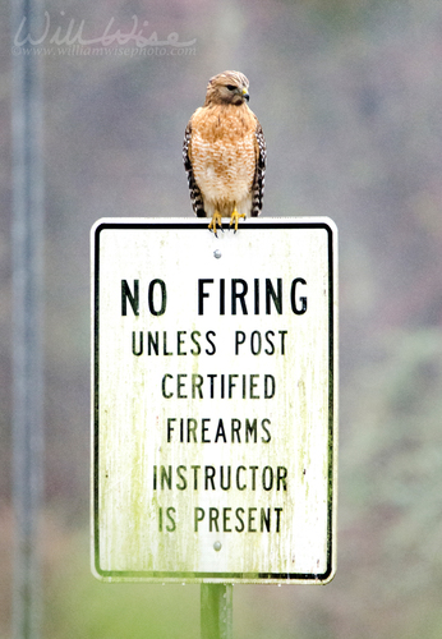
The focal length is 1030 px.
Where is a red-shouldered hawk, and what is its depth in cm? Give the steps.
Location: (225, 153)
Opposite edges: (221, 229), (225, 72)
Span in pixels = √((225 - 221)² + (229 - 72)²) = 157 px
Actual span ≈ 36.0 cm
Depth = focal length × actual span / span in pixels = 1030 × 36.0 / 157 = 236.2 cm
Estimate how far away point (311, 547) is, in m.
1.641
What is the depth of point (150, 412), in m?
1.649
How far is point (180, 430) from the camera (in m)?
1.644
